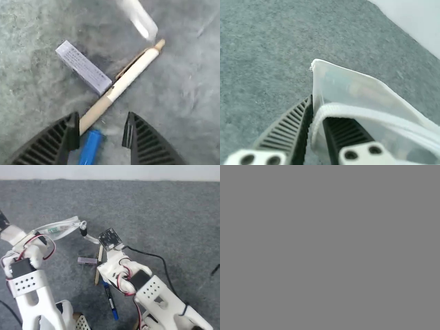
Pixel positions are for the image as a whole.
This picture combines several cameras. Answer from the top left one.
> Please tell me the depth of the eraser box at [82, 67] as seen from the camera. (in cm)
Its depth is about 21.6 cm.
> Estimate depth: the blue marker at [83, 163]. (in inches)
It's 7.8 in away.
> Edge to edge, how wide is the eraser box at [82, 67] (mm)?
My estimate is 16 mm.
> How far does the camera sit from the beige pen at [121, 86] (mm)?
About 214 mm.
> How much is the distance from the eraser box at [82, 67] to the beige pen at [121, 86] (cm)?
About 3.9 cm, straight-line.
